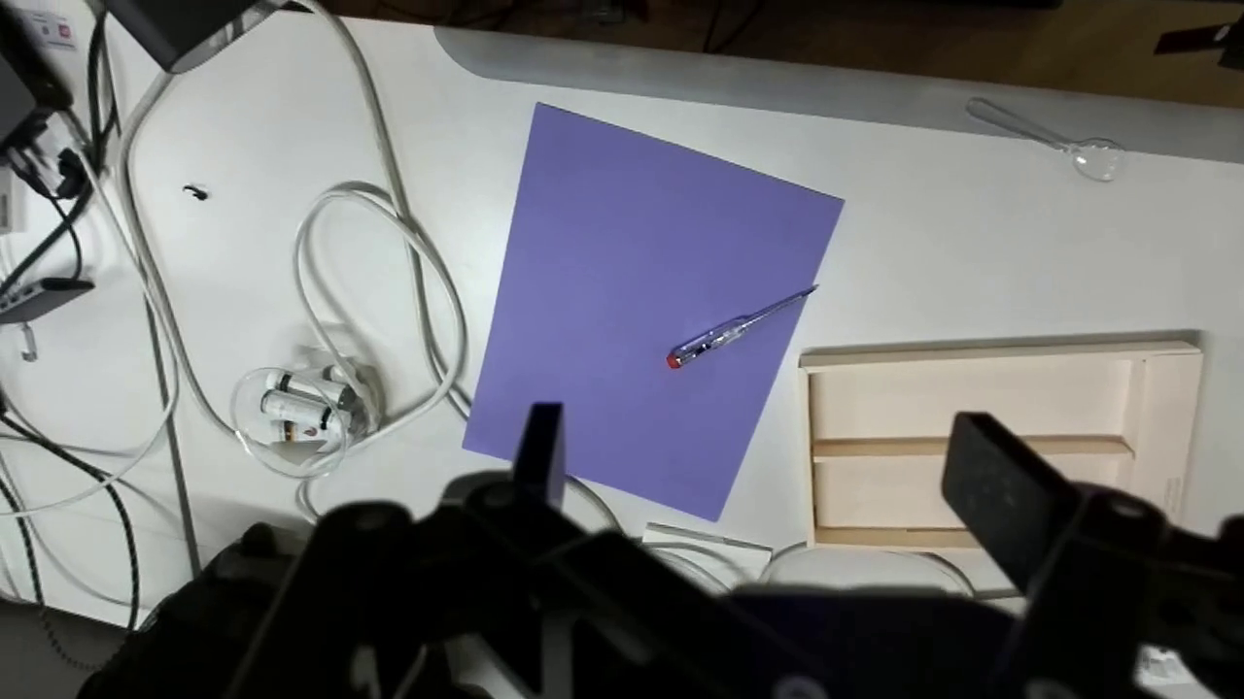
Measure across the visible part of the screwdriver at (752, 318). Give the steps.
Real size ≈ 14.1 cm
Endpoints: (667, 362), (816, 287)
Size in pixels = √((816 − 667)² + (362 − 287)²) = 167 px
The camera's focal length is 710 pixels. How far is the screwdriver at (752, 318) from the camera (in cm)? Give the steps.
Depth = focal length × real size / size in pixels = 710 × 14.1 / 167 = 59.9 cm
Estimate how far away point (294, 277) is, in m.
0.671
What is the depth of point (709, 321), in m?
0.617
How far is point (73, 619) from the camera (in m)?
0.967
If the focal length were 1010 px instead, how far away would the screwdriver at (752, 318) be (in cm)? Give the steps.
Depth = focal length × real size / size in pixels = 1010 × 14.1 / 167 = 85.3 cm
